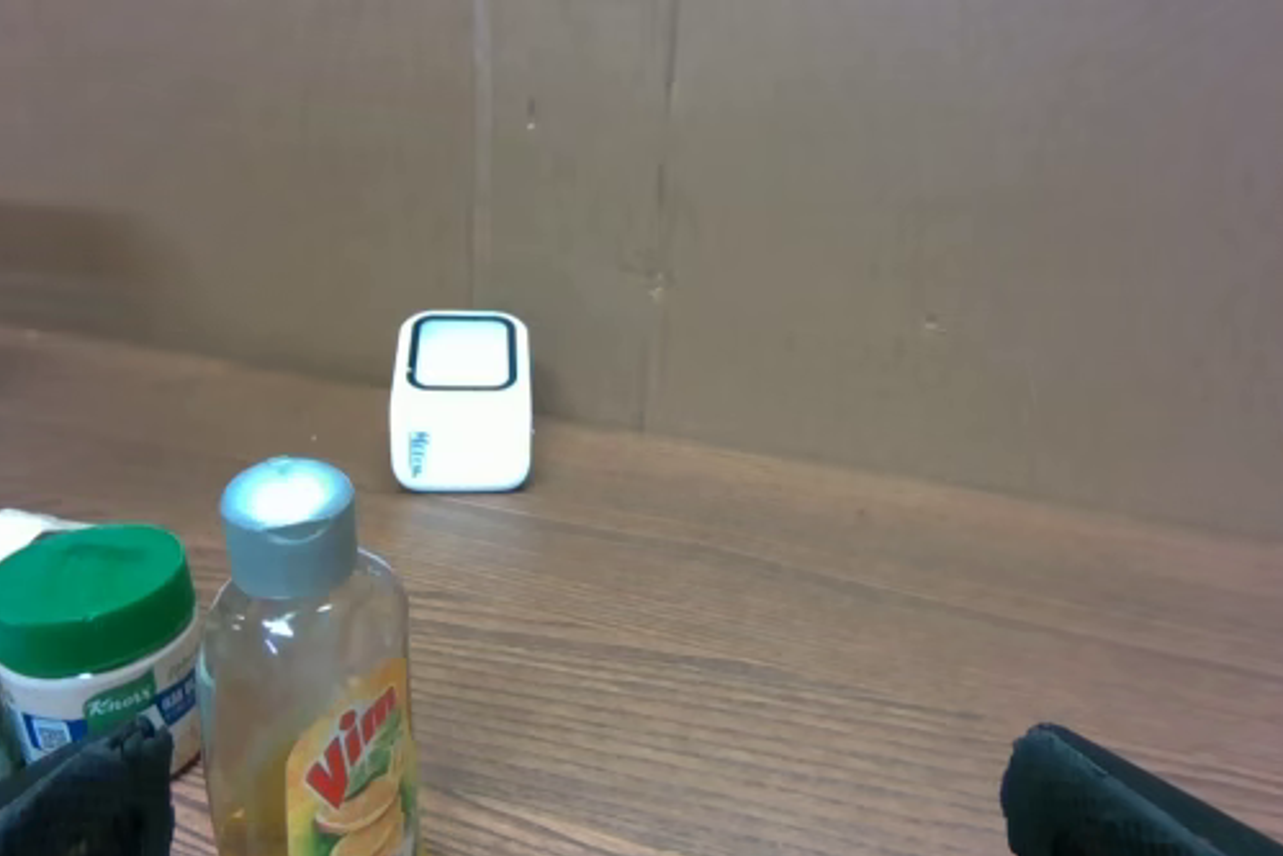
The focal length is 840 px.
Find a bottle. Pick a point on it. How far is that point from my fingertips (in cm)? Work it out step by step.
Where the fingertips would meet: pixel (608, 765), depth ~ 9.5 cm
Bottle: pixel (304, 695), depth ~ 21.3 cm
Forward = object depth - fingertip depth = 21.3 - 9.5 = 11.8 cm
Right of the fingertips ~ -7.8 cm
Down from the fingertips ~ 2.6 cm
Distance = sqrt(forward**2 + right**2 + down**2) = sqrt(11.8**2 + (-7.8)**2 + 2.6**2) = 14.4 cm
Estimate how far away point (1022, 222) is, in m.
0.516
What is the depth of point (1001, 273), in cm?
53.2
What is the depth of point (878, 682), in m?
0.396
